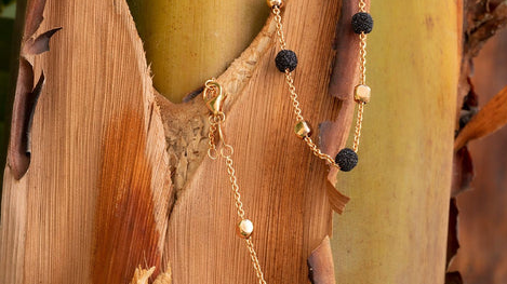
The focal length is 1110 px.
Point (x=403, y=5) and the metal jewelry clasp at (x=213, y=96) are 8 cm apart.
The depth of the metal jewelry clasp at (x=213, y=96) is 36 cm.
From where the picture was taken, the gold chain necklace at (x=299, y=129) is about 36 cm away.
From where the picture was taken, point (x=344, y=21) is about 36 cm away.
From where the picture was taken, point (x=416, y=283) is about 41 cm away.
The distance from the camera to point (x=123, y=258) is 36 cm.
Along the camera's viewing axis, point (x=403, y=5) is 40 cm out.
